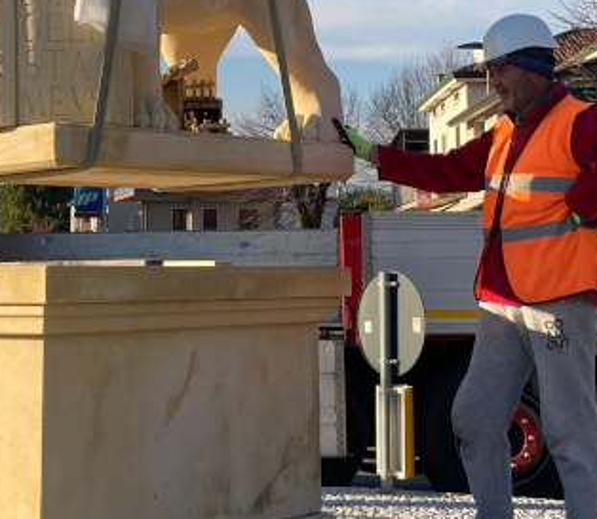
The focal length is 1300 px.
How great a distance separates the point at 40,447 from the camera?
353 cm

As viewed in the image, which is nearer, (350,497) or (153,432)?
(153,432)

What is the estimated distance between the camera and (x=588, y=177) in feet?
13.3

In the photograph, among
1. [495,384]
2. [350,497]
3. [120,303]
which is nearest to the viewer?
[120,303]

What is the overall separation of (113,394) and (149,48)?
1.05 meters

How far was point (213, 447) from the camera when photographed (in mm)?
4142

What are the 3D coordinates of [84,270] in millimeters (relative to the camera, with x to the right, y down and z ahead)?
(-596, 33, 3593)

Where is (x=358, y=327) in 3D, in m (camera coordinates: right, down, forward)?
(0.38, 0.44, 8.53)

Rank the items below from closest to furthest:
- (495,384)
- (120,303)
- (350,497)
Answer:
(120,303), (495,384), (350,497)

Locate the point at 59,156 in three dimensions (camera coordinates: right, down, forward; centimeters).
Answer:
(-67, -29, 360)

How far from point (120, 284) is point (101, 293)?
87mm

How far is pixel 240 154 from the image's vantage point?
422cm

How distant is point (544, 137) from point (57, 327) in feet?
5.60

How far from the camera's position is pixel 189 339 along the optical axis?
13.3 feet

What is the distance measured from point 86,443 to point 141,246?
5411 mm

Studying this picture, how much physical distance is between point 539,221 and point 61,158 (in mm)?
1554

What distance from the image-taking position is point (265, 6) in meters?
4.61

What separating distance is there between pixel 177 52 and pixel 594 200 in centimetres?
161

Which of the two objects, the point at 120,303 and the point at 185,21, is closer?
the point at 120,303

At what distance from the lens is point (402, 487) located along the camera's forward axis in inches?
373

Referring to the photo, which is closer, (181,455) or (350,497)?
(181,455)

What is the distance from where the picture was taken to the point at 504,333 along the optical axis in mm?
4367

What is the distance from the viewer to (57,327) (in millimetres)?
3535
